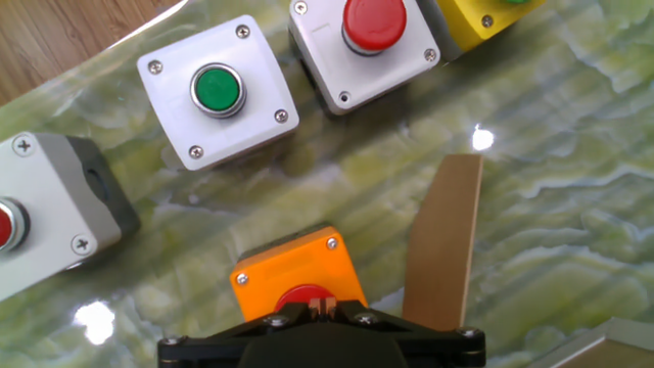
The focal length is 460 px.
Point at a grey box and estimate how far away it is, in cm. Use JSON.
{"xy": [46, 209], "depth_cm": 24.5}
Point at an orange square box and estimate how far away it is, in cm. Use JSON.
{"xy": [294, 271], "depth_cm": 27.9}
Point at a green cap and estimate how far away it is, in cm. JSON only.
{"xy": [218, 91], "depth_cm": 24.9}
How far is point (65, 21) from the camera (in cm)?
113.9
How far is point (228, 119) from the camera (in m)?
0.262
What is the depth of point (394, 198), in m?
0.348
